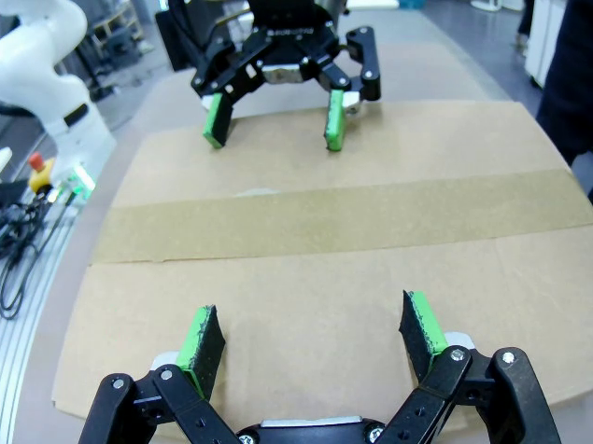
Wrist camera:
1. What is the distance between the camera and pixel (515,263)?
Pixel (515,263) lies at roughly 0.153 m from the camera.
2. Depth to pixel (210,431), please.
Measured from the camera, pixel (210,431) is 0.071 m away.
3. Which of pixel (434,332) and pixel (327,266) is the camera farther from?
Comparing pixel (327,266) and pixel (434,332), the more distant object is pixel (327,266).
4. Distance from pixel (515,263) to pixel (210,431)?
Pixel (210,431) and pixel (515,263) sit about 0.161 m from each other.
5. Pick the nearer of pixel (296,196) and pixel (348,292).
Of pixel (348,292) and pixel (296,196), the one nearer the lens is pixel (348,292).
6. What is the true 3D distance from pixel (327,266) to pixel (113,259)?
The direct distance between pixel (327,266) and pixel (113,259) works out to 0.130 m.
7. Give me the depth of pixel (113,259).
The distance between the lens and pixel (113,259) is 0.189 m.
